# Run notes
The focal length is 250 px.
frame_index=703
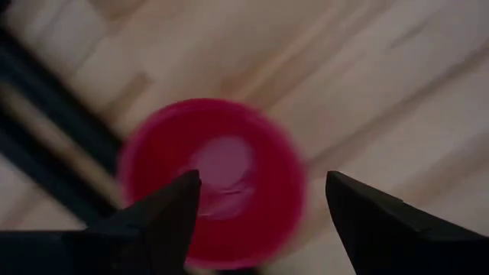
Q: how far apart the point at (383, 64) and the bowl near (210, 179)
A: As the crow flies, the point at (383, 64) to the bowl near (210, 179) is 149 mm.
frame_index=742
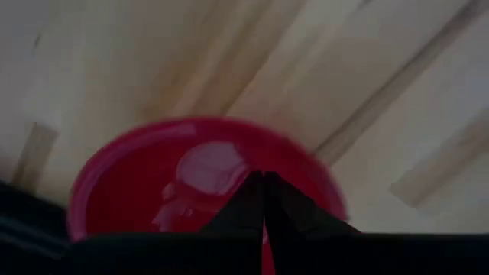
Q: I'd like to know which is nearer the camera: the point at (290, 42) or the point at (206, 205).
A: Measured from the camera, the closer of the point at (290, 42) and the point at (206, 205) is the point at (290, 42).
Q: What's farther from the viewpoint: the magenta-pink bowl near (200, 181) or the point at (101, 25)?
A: Of the magenta-pink bowl near (200, 181) and the point at (101, 25), the one farther from the camera is the magenta-pink bowl near (200, 181).
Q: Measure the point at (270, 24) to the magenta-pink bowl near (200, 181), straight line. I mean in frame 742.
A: Going straight from the point at (270, 24) to the magenta-pink bowl near (200, 181) covers 88 mm.
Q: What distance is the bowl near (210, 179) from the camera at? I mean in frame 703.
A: The bowl near (210, 179) sits 190 mm from the camera.
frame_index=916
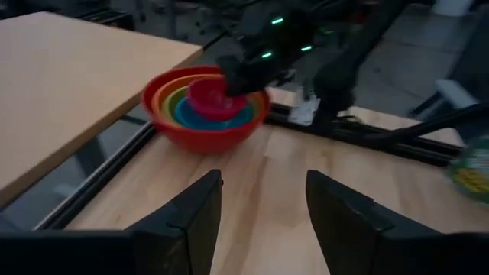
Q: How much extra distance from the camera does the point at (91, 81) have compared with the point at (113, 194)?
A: With the point at (113, 194) set to zero depth, the point at (91, 81) sits at 207 mm.
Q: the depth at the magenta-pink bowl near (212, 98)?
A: Looking through the camera, the magenta-pink bowl near (212, 98) is about 511 mm away.
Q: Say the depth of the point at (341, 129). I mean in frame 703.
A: The image puts the point at (341, 129) at a depth of 184 mm.
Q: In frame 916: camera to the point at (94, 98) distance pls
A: As far as I can tell, the point at (94, 98) is 585 mm from the camera.
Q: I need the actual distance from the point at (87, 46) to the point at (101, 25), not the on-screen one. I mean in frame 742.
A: The point at (101, 25) lies at a distance from the point at (87, 46) of about 13 mm.
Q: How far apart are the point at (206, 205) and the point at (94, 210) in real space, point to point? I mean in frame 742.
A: Straight-line distance, the point at (206, 205) to the point at (94, 210): 56 mm.
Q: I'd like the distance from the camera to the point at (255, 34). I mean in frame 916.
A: Along the camera's viewing axis, the point at (255, 34) is 345 mm out.
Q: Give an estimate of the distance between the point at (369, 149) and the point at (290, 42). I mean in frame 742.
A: As the crow flies, the point at (369, 149) to the point at (290, 42) is 76 mm.
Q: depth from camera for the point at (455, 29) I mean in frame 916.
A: The estimated depth of the point at (455, 29) from the camera is 4487 mm.
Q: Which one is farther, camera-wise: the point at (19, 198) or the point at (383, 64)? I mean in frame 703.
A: Comparing the point at (383, 64) and the point at (19, 198), the more distant object is the point at (19, 198).
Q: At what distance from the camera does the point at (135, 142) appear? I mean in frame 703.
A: The distance from the camera to the point at (135, 142) is 151 mm.
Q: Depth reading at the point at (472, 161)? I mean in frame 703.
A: The point at (472, 161) has a depth from the camera of 184 mm.
